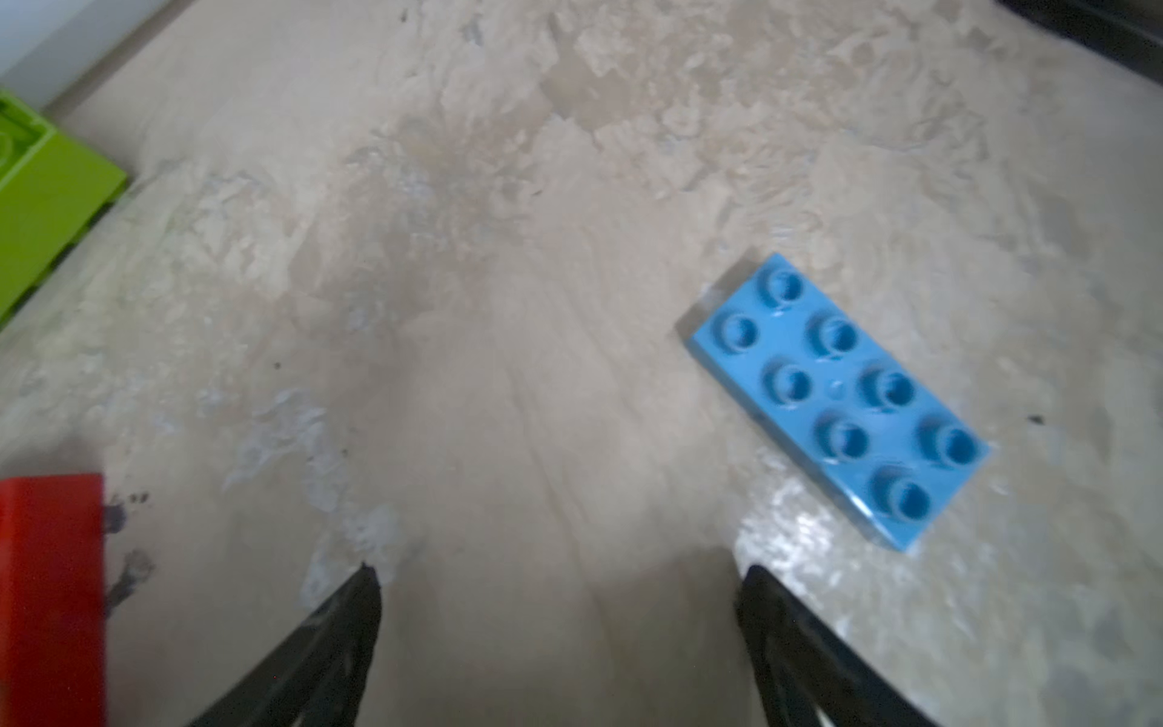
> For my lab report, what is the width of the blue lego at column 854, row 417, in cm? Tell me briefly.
Probably around 3.3 cm.
